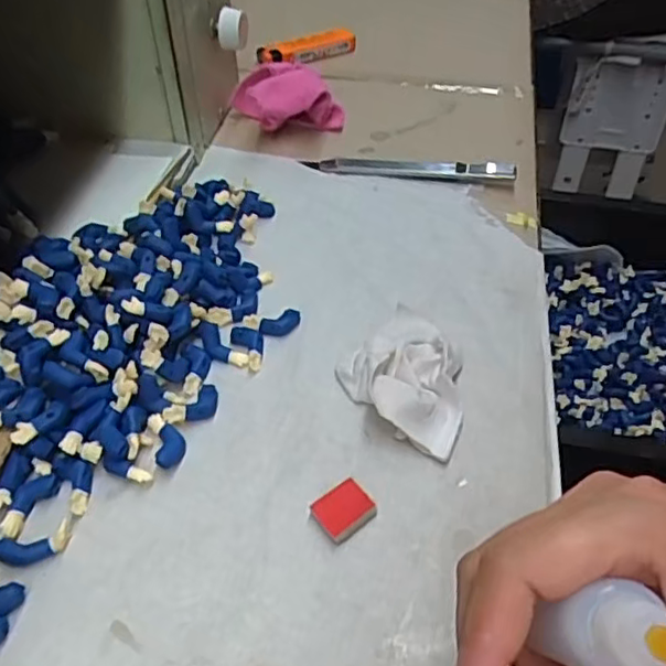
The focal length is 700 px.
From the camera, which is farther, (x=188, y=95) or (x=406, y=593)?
(x=188, y=95)

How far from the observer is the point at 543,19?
1.068 metres

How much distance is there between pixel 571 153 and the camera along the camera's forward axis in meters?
1.284

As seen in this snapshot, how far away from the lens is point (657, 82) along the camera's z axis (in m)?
1.131

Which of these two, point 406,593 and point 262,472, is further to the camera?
point 262,472

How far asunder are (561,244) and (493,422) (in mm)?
418

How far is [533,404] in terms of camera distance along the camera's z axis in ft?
1.047

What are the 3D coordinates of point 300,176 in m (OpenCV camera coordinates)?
(-0.021, -0.100, 0.449)

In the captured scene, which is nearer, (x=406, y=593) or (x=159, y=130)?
(x=406, y=593)

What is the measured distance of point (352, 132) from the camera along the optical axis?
61.4 cm

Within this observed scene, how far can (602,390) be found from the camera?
61.9 cm

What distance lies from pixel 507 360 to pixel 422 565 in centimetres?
11.5

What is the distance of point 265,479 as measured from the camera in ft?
0.970

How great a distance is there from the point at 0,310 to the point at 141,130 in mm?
170

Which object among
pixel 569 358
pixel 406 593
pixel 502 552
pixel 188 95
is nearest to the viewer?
pixel 502 552

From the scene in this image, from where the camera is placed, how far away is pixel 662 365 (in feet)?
2.103

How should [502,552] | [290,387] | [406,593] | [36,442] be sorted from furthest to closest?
[290,387], [36,442], [406,593], [502,552]

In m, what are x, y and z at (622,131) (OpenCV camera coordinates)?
(0.504, -0.351, 1.216)

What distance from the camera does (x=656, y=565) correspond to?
166mm

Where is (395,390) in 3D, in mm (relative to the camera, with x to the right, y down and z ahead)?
(28, 26, 308)

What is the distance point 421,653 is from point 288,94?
0.348 metres

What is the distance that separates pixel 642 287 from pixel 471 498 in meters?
0.498

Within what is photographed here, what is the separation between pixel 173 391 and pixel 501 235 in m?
0.207
